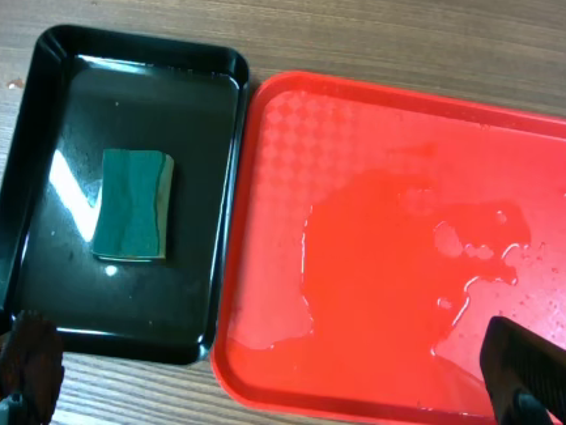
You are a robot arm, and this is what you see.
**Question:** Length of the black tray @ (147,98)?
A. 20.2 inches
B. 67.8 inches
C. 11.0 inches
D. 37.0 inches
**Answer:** C. 11.0 inches

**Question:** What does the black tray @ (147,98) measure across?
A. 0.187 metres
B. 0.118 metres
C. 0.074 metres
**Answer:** A. 0.187 metres

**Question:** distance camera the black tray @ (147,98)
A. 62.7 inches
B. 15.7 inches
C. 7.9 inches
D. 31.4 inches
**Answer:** B. 15.7 inches

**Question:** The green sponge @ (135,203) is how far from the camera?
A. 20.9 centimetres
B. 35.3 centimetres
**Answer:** B. 35.3 centimetres

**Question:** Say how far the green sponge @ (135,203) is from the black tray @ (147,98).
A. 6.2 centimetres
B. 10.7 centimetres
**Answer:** B. 10.7 centimetres

